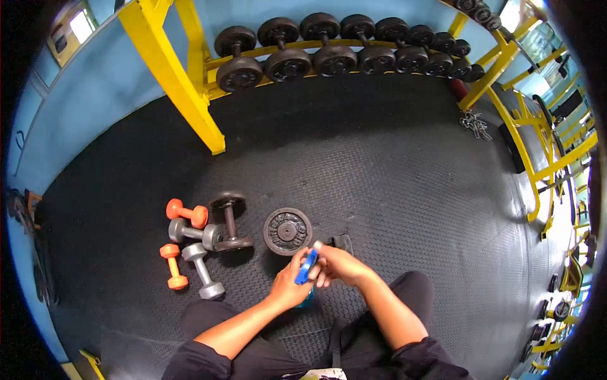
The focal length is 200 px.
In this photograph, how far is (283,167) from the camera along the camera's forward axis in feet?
2.535

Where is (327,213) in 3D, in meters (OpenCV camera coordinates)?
(0.086, 0.078, 0.726)

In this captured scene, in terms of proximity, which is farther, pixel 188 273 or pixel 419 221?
pixel 419 221

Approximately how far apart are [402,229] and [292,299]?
0.544 meters

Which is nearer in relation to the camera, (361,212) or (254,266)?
(254,266)

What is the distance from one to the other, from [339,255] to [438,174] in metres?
0.732

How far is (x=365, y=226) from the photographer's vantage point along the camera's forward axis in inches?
28.26

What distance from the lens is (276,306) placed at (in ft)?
1.186

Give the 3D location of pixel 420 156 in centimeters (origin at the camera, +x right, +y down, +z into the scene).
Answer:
(54.9, -17.1, 79.8)

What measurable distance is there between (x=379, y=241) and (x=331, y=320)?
355mm

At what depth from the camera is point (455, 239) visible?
70.3 cm

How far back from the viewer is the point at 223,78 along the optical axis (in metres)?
0.498

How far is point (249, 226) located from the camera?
71.1 cm

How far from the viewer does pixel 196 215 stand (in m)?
0.622

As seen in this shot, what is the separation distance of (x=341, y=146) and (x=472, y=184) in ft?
2.591

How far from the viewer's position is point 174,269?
58.2 cm

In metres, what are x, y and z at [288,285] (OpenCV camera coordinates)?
(-0.035, 0.204, 0.395)

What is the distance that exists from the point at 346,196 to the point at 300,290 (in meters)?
0.440

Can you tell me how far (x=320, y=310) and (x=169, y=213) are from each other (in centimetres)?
67.2

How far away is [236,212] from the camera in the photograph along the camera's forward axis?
703 millimetres
